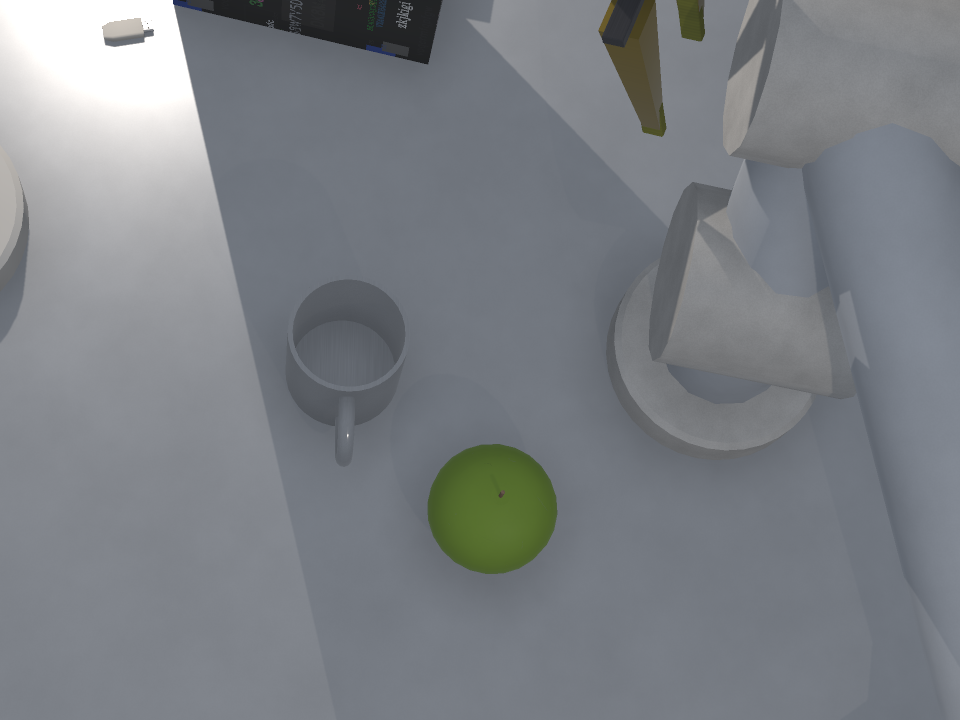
the plug at (126,29) distance to camera:
1.135 metres.
the point at (505,538) range from camera:
1.001 metres.
depth reading for the point at (285,425):
1.074 metres.
the plug at (126,29) distance from the point at (649,292):
0.400 metres.
